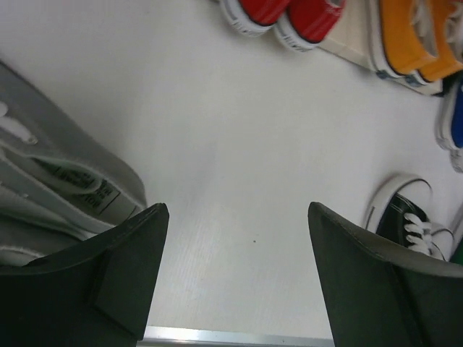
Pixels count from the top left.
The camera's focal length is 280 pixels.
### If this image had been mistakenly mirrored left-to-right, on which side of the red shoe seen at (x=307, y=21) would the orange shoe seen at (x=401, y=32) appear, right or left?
left

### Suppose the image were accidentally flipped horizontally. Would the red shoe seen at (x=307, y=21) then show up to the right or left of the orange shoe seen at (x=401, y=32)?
right

